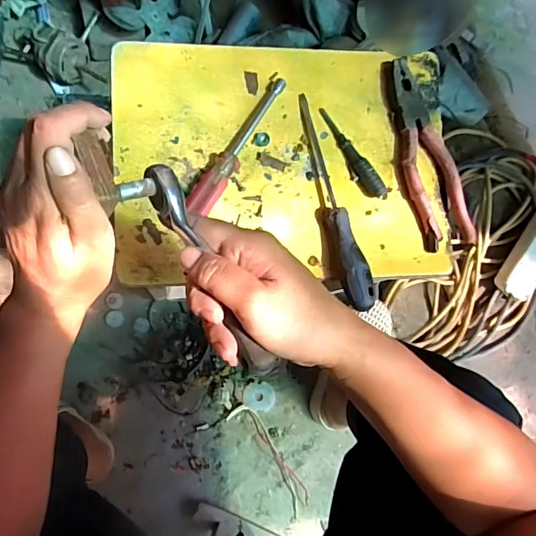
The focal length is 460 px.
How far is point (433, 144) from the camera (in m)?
0.458
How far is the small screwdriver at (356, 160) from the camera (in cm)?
45.9
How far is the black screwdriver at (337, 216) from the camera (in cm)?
44.4
